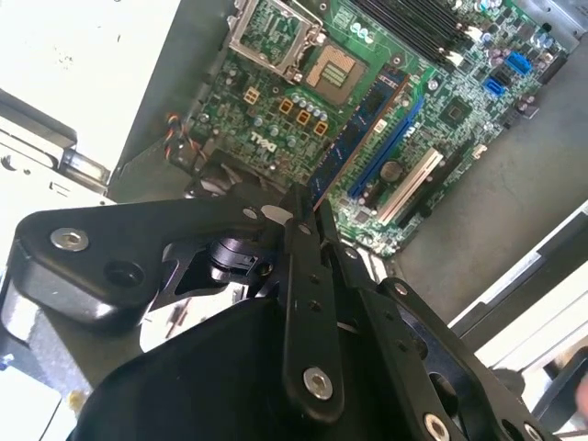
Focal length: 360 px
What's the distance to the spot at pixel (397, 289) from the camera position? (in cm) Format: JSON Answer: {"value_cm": 11.3}
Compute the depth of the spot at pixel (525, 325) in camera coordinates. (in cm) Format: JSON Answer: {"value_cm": 22.7}
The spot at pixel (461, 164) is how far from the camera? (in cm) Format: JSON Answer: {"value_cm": 34.4}
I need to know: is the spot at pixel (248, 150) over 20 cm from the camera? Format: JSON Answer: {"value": true}
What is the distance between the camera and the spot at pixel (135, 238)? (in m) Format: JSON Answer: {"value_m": 0.081}
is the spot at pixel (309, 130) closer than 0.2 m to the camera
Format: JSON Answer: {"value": false}
